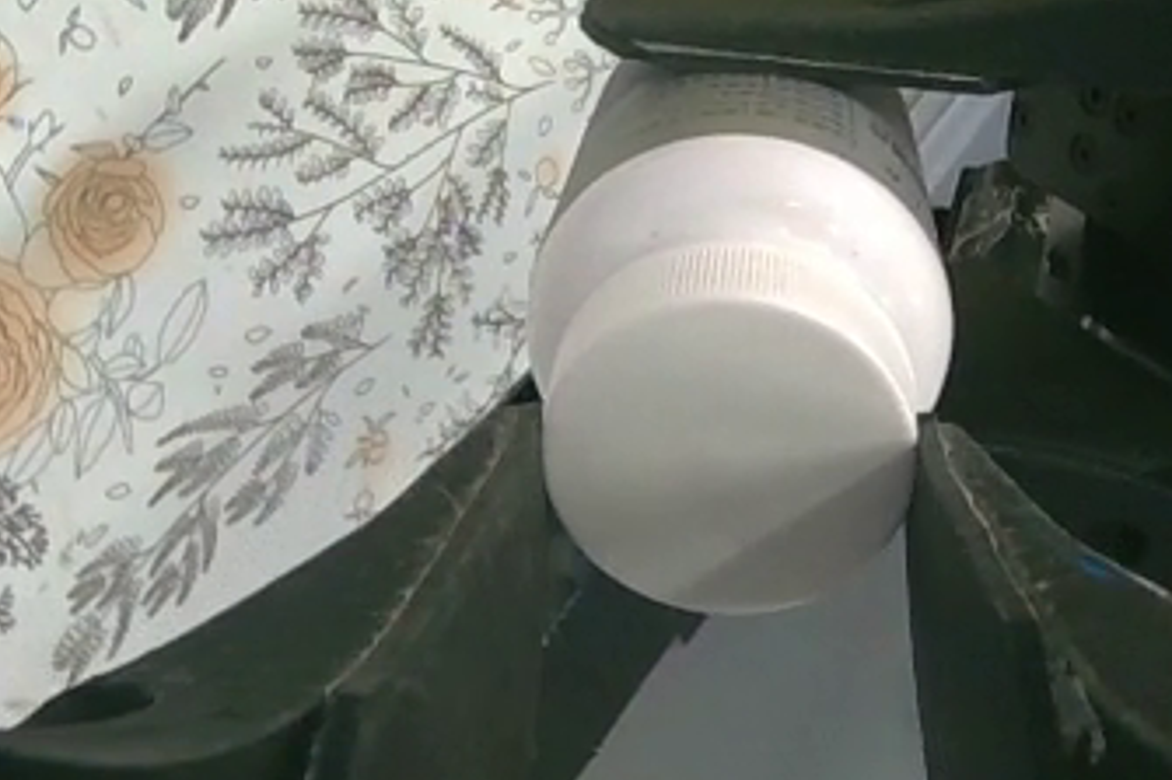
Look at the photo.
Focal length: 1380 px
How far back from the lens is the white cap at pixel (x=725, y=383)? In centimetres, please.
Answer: 13.7 centimetres.
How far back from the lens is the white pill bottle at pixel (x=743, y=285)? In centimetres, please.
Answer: 13.5 centimetres.
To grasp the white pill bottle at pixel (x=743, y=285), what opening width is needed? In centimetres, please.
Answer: Close to 4.8 centimetres.
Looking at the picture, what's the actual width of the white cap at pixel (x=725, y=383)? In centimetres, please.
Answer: 3.7 centimetres wide.
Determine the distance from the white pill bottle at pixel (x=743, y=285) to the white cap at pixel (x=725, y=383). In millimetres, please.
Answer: Close to 10 millimetres.
